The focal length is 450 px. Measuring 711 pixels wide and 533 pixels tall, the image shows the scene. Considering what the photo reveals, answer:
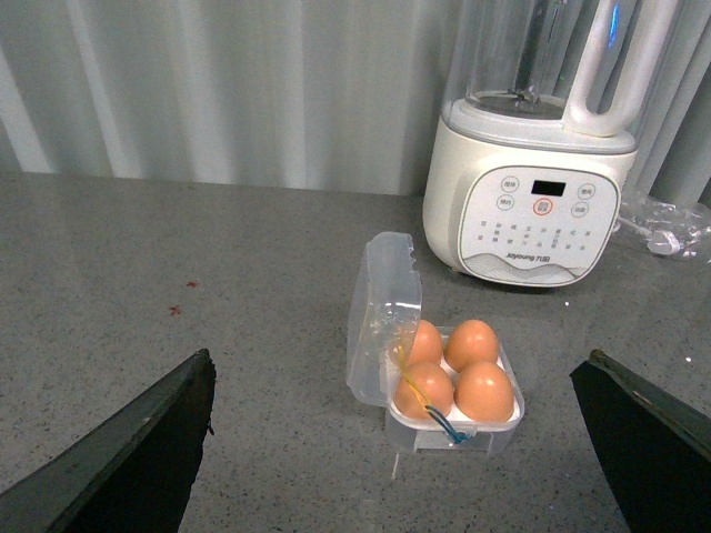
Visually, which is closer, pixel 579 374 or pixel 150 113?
pixel 579 374

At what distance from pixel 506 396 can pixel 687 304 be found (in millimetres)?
345

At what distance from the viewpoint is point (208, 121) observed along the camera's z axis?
0.657 metres

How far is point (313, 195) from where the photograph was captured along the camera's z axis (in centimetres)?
71.9

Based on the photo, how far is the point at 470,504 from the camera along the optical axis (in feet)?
0.922

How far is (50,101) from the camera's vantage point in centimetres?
65.7

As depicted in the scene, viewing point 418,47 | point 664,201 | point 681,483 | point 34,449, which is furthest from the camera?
point 664,201

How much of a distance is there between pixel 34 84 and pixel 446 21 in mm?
596

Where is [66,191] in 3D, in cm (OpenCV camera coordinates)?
(-45.5, -12.9, 69.3)

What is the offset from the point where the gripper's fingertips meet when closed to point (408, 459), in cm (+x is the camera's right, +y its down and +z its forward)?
(2.8, 10.8, 20.6)

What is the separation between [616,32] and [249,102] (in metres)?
0.461

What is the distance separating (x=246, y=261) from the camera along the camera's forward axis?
1.726 ft

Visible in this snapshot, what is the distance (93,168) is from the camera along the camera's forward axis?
2.324 ft

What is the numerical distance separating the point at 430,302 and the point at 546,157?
0.182 meters

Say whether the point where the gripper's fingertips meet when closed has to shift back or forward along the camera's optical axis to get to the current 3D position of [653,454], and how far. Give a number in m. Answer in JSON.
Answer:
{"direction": "back", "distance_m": 0.025}

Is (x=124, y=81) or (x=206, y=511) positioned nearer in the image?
(x=206, y=511)

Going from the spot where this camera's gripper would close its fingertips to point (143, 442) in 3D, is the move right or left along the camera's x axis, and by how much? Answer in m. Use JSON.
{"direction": "left", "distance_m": 0.043}

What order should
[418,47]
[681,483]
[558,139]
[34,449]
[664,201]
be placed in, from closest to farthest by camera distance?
[681,483] < [34,449] < [558,139] < [418,47] < [664,201]

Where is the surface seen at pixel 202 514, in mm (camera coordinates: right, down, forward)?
(-93, 147, 267)

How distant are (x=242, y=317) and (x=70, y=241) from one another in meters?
0.283

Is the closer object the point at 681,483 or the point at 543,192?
the point at 681,483

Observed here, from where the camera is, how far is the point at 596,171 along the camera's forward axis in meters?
0.405

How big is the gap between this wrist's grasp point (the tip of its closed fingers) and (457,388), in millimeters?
230

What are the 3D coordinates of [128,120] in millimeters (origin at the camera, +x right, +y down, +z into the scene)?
(-341, -230, 662)

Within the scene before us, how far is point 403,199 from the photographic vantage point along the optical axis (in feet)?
2.339

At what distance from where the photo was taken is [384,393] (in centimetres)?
30.2

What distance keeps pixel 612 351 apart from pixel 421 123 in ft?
1.288
